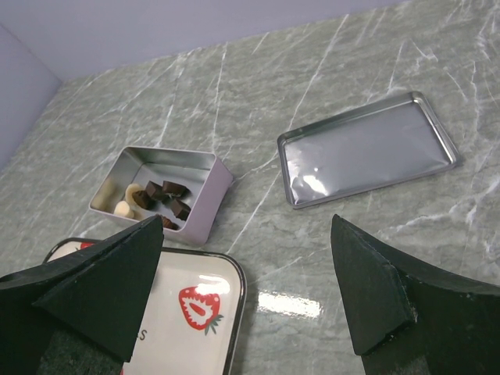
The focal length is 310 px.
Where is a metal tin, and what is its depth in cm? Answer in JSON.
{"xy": [200, 171], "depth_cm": 46.3}
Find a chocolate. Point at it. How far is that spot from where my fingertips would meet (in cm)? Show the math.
Where the fingertips would meet: pixel (245, 224), depth: about 14.9 cm
Chocolate: pixel (141, 198), depth: about 45.5 cm
Forward = object depth - fingertip depth = 45.5 - 14.9 = 30.6 cm
Right of the fingertips: about -16.5 cm
Down from the fingertips: about 0.1 cm
Distance = sqrt(forward^2 + right^2 + down^2) = sqrt(30.6^2 + (-16.5)^2 + 0.1^2) = 34.8 cm
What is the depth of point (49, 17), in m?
0.698
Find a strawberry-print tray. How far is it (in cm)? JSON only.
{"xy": [188, 333], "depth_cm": 33.9}
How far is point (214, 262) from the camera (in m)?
0.361
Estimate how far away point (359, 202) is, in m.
0.347
